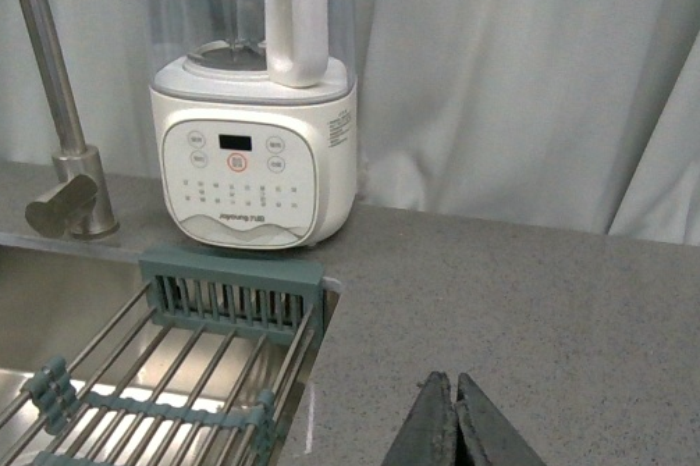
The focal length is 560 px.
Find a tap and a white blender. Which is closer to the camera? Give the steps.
Tap: at (77, 206), depth ≈ 55.9 cm
White blender: at (256, 109), depth ≈ 49.4 cm
Depths: 49.4 < 55.9
Answer: white blender
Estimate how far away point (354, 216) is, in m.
0.689
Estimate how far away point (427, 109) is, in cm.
66.6
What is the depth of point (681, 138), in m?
0.617
